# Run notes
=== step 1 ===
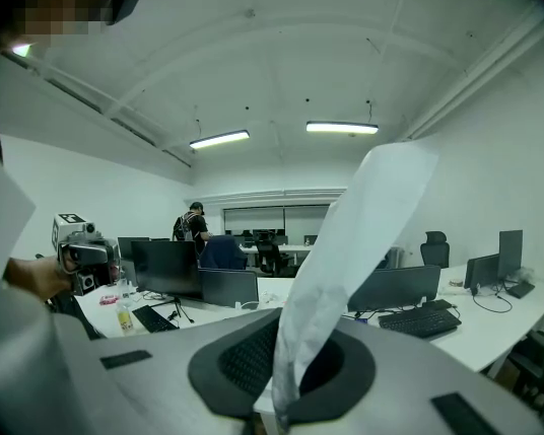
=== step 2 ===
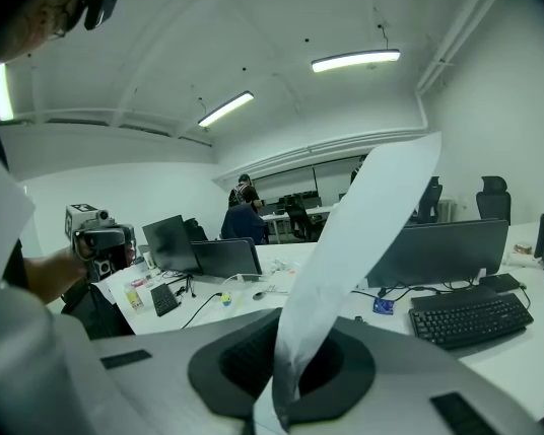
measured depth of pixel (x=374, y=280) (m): 0.51
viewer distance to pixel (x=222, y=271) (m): 0.92
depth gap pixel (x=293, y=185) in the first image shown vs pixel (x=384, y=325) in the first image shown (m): 3.24
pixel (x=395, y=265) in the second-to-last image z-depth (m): 2.87
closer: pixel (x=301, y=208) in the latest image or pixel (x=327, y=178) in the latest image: pixel (x=301, y=208) in the latest image
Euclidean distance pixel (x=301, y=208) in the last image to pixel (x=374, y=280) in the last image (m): 1.88
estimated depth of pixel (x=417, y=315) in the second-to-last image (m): 0.49
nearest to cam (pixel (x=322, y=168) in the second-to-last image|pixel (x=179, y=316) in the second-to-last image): pixel (x=179, y=316) in the second-to-last image
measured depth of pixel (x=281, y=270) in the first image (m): 2.57
